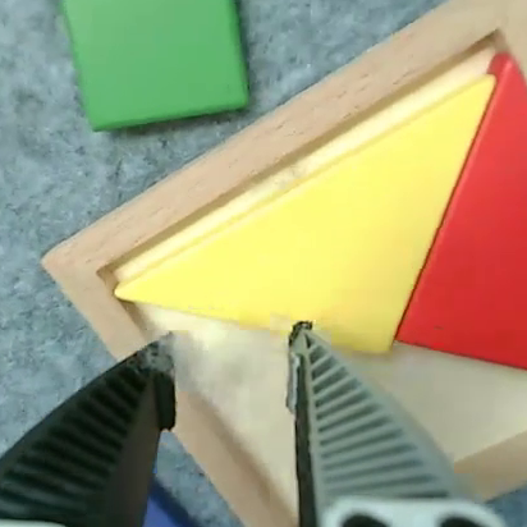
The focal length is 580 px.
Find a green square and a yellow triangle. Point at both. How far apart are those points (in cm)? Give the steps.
Green square: pixel (152, 37), depth ≈ 11.8 cm
Yellow triangle: pixel (322, 251), depth ≈ 13.1 cm
Difference in the image plane ≈ 5.7 cm
Depth difference = 13.1 - 11.8 = 1.3 cm
Total distance = sqrt(difference in the image plane^2 + depth difference^2) = sqrt(5.7^2 + 1.3^2) = 5.8 cm
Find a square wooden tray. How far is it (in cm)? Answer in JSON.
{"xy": [184, 211], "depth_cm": 13.0}
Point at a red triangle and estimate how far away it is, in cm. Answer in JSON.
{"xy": [509, 243], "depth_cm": 12.9}
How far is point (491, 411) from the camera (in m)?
0.151
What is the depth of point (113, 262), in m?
0.138
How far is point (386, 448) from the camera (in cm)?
9.1
